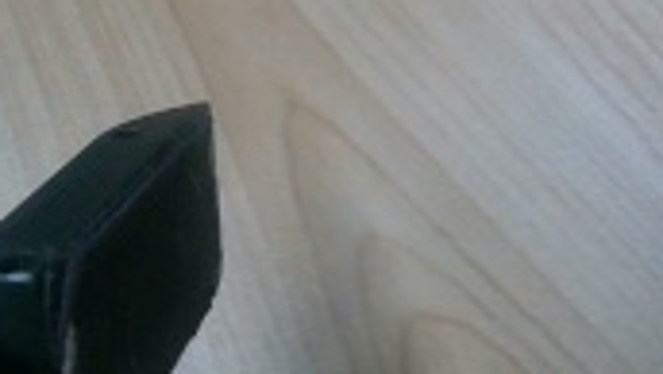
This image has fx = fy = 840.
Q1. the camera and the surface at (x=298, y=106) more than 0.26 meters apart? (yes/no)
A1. No.

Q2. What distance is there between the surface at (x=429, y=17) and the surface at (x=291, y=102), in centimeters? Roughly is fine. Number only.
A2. 3

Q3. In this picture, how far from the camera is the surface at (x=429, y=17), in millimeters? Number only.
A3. 155

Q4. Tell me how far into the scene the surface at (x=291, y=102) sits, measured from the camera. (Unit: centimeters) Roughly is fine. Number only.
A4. 15

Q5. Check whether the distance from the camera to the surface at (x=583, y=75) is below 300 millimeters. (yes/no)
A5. Yes.

